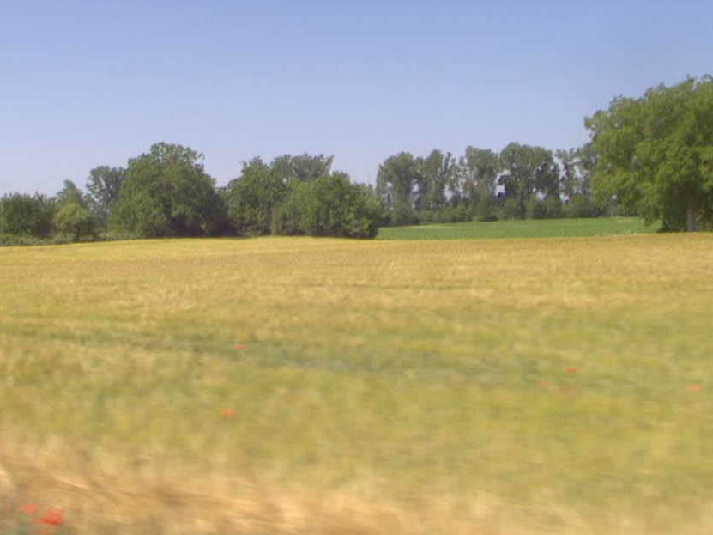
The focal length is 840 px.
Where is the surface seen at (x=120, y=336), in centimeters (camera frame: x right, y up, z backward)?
(-385, -108, -1344)

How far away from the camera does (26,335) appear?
13.0 m

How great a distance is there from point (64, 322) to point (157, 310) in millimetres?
2198

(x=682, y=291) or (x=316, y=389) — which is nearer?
(x=316, y=389)

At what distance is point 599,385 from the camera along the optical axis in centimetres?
937

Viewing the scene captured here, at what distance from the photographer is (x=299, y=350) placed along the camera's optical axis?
11.6 metres

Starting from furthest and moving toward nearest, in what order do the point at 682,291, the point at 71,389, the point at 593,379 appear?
the point at 682,291, the point at 593,379, the point at 71,389

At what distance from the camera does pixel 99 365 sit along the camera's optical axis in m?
9.94

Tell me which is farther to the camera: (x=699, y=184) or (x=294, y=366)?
(x=699, y=184)

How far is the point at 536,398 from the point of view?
28.0 ft

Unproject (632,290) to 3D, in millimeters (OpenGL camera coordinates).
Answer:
(6141, -492, -19502)

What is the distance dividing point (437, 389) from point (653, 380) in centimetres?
237

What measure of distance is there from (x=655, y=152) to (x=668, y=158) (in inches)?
68.8

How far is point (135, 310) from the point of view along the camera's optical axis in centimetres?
1702

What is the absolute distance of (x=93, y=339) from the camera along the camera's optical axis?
13328mm

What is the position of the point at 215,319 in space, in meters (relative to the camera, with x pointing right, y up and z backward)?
(-2.58, -0.92, -15.18)

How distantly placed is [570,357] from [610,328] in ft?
10.4

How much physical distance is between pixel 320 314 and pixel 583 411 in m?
8.39

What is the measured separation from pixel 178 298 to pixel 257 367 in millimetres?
9623

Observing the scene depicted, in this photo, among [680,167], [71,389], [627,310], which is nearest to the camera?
[71,389]

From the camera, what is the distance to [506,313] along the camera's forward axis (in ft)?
50.1

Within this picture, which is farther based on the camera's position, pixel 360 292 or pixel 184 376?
pixel 360 292

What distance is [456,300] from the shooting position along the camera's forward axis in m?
17.4
